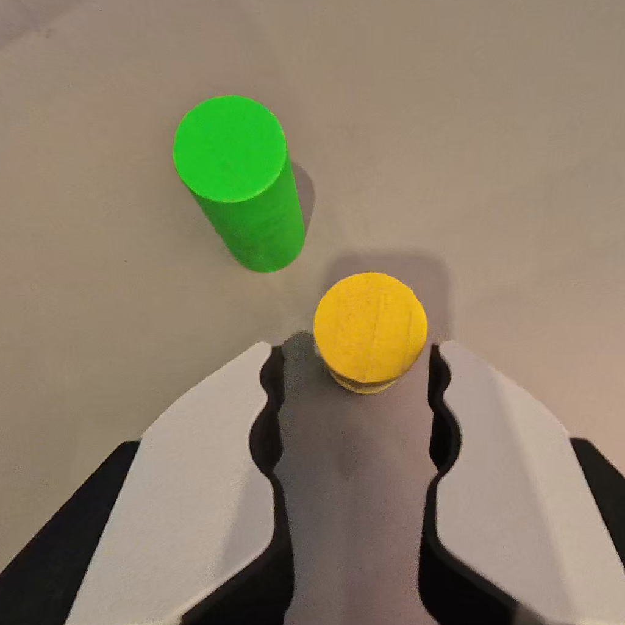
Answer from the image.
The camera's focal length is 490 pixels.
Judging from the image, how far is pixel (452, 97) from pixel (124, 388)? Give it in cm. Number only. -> 17.4
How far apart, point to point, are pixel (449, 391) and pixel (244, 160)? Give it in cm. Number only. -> 8.4
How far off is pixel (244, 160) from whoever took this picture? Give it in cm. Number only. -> 14.2
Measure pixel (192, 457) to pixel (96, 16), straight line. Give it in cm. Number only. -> 21.0
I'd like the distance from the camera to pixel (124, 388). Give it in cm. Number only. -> 19.3
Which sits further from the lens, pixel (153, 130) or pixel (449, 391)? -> pixel (153, 130)
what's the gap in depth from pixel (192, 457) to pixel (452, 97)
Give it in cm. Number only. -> 12.0
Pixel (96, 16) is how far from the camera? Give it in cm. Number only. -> 22.9
